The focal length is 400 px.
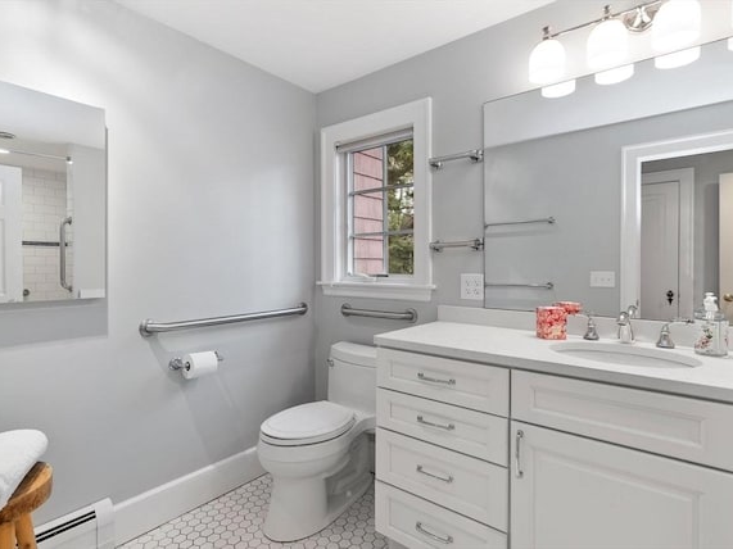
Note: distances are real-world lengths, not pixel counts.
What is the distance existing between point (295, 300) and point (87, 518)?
1.32 meters

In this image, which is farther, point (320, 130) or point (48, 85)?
point (320, 130)

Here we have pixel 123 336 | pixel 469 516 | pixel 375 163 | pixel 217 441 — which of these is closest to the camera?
pixel 469 516

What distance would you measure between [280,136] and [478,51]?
112cm

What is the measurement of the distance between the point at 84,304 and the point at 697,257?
2217 mm

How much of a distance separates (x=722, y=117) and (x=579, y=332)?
2.80ft

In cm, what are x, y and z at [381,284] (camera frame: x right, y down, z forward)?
(8, 5, 217)

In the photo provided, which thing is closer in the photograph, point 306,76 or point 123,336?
point 123,336

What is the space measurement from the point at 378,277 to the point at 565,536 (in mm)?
1476

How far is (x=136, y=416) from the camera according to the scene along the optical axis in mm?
1679

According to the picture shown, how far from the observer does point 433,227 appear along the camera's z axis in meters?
2.00

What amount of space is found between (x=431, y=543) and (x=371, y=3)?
2.07 meters

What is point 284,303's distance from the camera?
2301 millimetres

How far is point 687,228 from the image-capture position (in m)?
1.37

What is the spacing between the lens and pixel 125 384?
1641 mm

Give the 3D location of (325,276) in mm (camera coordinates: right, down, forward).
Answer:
(-249, 11, 2424)

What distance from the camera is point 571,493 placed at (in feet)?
3.66

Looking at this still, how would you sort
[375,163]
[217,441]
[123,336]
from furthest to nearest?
1. [375,163]
2. [217,441]
3. [123,336]

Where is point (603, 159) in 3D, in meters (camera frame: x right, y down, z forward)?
(0.91, -0.44, 1.54)

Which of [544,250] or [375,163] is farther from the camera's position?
[375,163]

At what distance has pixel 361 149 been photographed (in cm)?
235

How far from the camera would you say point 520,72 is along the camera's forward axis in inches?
67.8

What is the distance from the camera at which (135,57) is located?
5.48 ft
